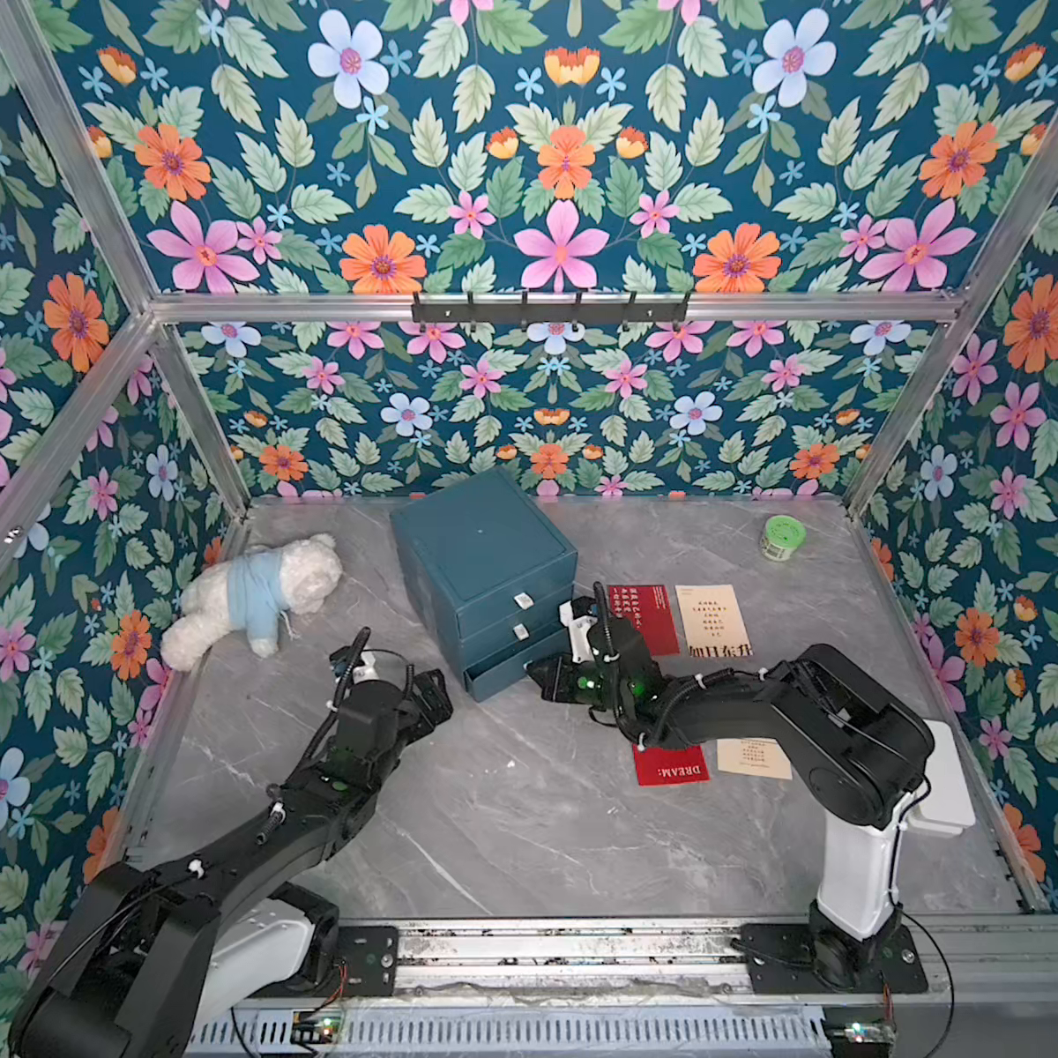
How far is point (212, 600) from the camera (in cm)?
99.5
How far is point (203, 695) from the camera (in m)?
0.979
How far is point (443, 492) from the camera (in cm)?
92.9
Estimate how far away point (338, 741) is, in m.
0.676
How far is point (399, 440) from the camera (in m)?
1.154
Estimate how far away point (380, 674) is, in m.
0.798
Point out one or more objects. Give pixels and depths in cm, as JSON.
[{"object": "cream postcard red text", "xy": [712, 618], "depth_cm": 106.0}, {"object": "green lidded small cup", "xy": [783, 533], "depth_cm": 111.4}, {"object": "white teddy bear blue shirt", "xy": [253, 592], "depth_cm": 99.3}]
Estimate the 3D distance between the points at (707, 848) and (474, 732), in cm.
34.8
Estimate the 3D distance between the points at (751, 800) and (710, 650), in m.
0.234
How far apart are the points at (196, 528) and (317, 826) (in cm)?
72.9
